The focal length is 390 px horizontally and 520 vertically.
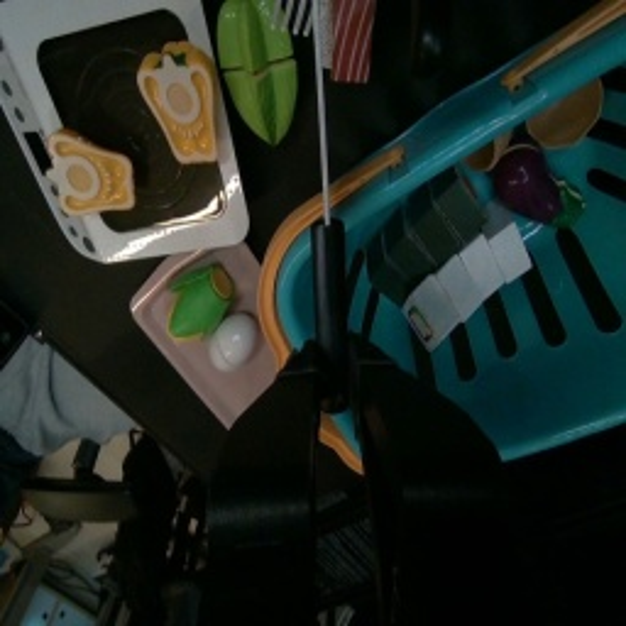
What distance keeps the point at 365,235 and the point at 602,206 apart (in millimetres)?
183

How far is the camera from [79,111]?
0.289 m

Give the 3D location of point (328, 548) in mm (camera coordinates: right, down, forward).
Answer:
(27, 289, 629)

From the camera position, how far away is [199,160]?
0.282 m

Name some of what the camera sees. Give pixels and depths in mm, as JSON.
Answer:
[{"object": "white tray", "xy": [123, 135], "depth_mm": 295}, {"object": "teal basket", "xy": [453, 294], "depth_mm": 307}]

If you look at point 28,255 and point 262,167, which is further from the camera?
point 28,255

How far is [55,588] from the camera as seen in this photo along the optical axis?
2.635 m

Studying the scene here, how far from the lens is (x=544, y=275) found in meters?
0.311

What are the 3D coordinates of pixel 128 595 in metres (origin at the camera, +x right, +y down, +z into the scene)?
(-0.779, 0.890, 1.606)

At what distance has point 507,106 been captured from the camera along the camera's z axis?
0.165m

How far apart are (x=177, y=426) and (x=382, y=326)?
1.011 feet

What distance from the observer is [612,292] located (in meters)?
0.275

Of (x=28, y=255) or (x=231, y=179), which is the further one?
(x=28, y=255)

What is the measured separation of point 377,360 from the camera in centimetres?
11.7

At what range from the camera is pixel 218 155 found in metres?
0.293

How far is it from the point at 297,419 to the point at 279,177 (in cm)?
26.7

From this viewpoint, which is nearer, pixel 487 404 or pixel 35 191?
pixel 487 404

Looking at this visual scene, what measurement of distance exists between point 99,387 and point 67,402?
351mm
